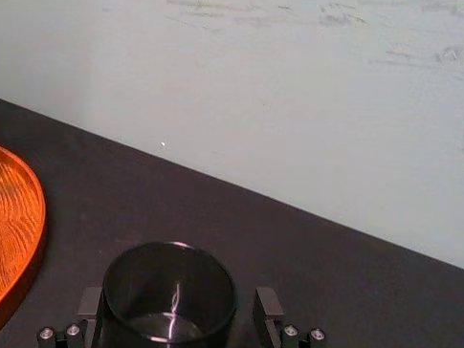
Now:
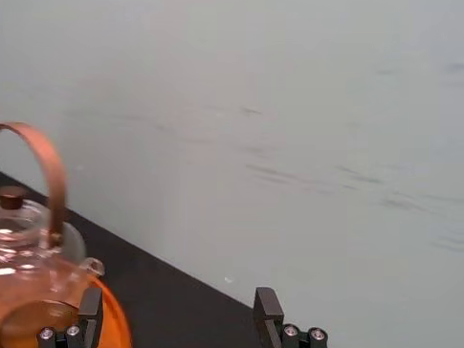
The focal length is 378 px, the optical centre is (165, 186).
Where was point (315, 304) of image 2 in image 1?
[253, 154]
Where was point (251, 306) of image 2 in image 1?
[189, 167]
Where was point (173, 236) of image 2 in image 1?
[100, 104]
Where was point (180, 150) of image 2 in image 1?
out of view
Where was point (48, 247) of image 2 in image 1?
out of view
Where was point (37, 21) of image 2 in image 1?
out of view
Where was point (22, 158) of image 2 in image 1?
out of view
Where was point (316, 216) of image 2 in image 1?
[250, 53]
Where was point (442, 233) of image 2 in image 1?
[385, 50]
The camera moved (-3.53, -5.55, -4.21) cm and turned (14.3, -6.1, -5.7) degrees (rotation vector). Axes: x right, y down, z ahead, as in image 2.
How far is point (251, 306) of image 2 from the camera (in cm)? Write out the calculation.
In image 1: (189, 167)
Lens distortion: small
With the camera's turn undone = (189, 167) rotated by (-14.3, 6.1, 5.7) degrees = (228, 267)
Parallax in y = 267 - 306 = -39 px
Pixels from centre = 267 - 186 = 81 px
Depth = (focal length * move down - pixels from centre * move ahead) / parallax = (378 * (-5.55) - 81 * (-4.21)) / (-39) = (-2097.9 - (-341.01)) / (-39) = -1756.89 / (-39) = 45.0 cm
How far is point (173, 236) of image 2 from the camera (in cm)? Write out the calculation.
In image 1: (100, 104)
Lens distortion: small
With the camera's turn undone = (100, 104) rotated by (-14.3, 6.1, 5.7) degrees = (146, 196)
Parallax in y = 196 - 236 = -40 px
Pixels from centre = 196 - 186 = 10 px
Depth = (focal length * move down - pixels from centre * move ahead) / parallax = (378 * (-5.55) - 10 * (-4.21)) / (-40) = (-2097.9 - (-42.1)) / (-40) = -2055.8 / (-40) = 51.4 cm
